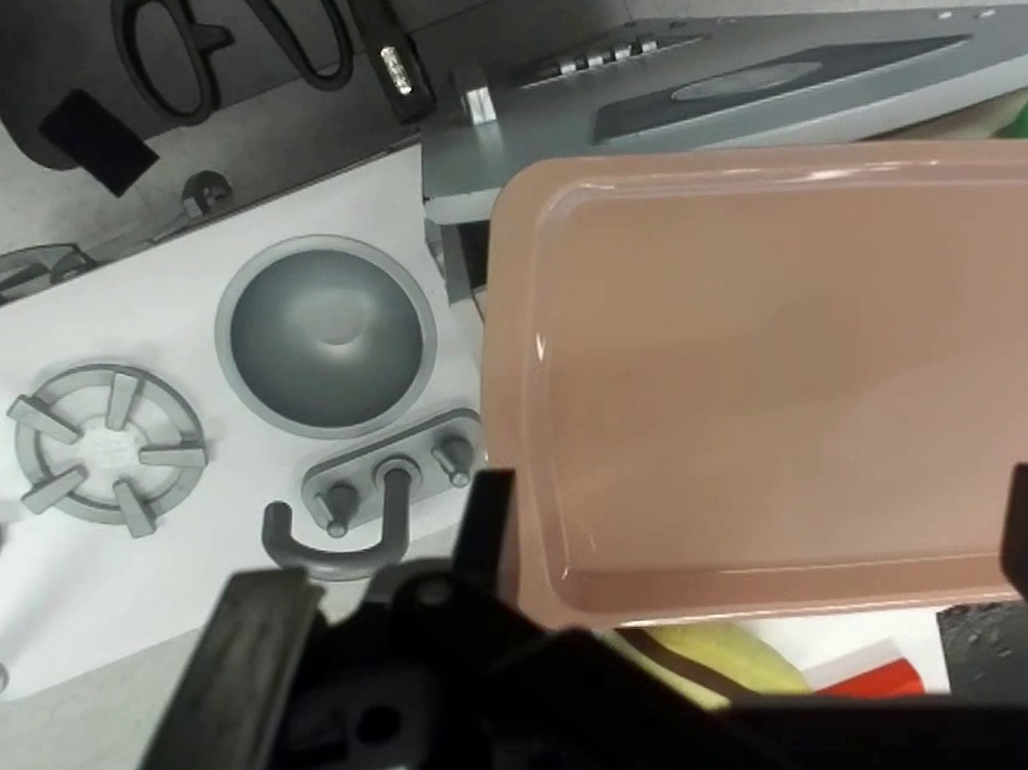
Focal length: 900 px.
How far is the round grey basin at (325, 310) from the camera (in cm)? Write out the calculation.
Real size ≈ 16.0 cm
Edge pixels: (217, 337), (434, 337)
Size in pixels = 434 - 217 = 217 px
Depth = focal length * real size / size in pixels = 900 * 16.0 / 217 = 66.4 cm
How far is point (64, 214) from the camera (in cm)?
103.1
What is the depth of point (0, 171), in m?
1.006
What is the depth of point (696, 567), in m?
0.271
